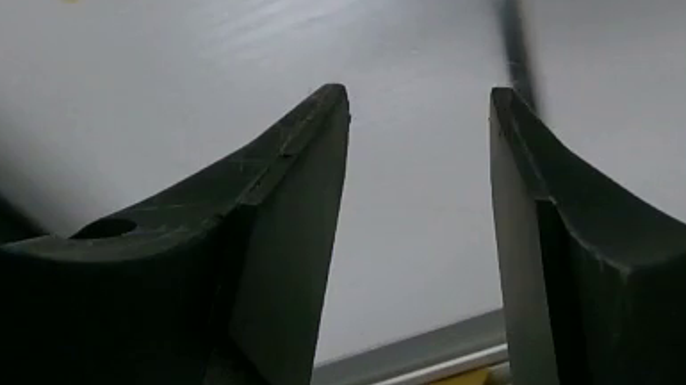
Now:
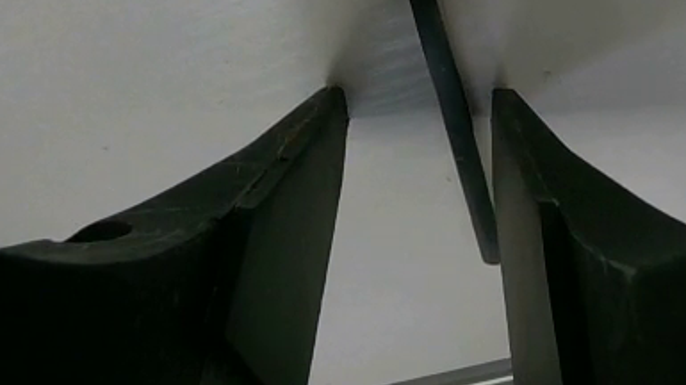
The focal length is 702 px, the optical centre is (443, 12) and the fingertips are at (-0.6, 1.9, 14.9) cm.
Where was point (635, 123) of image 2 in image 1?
[651, 33]
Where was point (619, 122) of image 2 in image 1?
[633, 31]
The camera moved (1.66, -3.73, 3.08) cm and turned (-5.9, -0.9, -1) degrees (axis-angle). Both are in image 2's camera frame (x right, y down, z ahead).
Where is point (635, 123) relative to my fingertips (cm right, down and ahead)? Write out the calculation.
Match in image 1: (651, 33)
Lens distortion: small
Without the rotation = (651, 33) rotated by (5.9, 0.9, 1) degrees = (664, -36)
Parallax in y = -36 − 123 = -159 px
Pixels from centre = -36 − 12 = -48 px
Depth = (focal length × move down − pixels from centre × move ahead) / parallax = (702 × (-3.73) − (-48) × 3.08) / (-159) = (-2618.46 − (-147.84)) / (-159) = -2470.62 / (-159) = 15.5 cm
Right of the camera = (x − centre x) × depth / focal length = (635 − 443) × 15.5 / 702 = 4.2 cm
Down from the camera = (y − centre y) × depth / focal length = (123 − 12) × 15.5 / 702 = 2.5 cm
Offset = (right, down, depth) − fingertips = (4.2, 2.5, 15.5) − (-0.6, 1.9, 14.9) = (4.8, 0.6, 0.6) cm
Between the fingers? maybe
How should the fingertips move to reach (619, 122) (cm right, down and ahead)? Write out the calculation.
Match in image 1: (633, 31)
Lens distortion: small
Without the rotation = (633, 31) rotated by (5.9, 0.9, 1) degrees = (646, -38)
Parallax in y = -38 − 122 = -160 px
Pixels from centre = -38 − 12 = -50 px
Depth = (focal length × move down − pixels from centre × move ahead) / parallax = (702 × (-3.73) − (-50) × 3.08) / (-160) = (-2618.46 − (-154)) / (-160) = -2464.46 / (-160) = 15.4 cm
Right of the camera = (x − centre x) × depth / focal length = (619 − 443) × 15.4 / 702 = 3.9 cm
Down from the camera = (y − centre y) × depth / focal length = (122 − 12) × 15.4 / 702 = 2.4 cm
Offset = (right, down, depth) − fingertips = (3.9, 2.4, 15.4) − (-0.6, 1.9, 14.9) = (4.5, 0.5, 0.5) cm
Between the fingers? maybe
